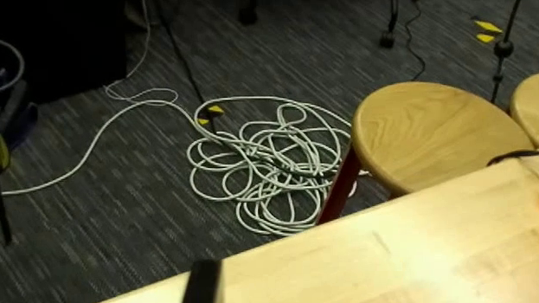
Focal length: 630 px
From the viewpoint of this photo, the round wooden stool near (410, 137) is 1229 millimetres away.
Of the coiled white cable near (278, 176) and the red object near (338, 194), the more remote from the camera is the coiled white cable.
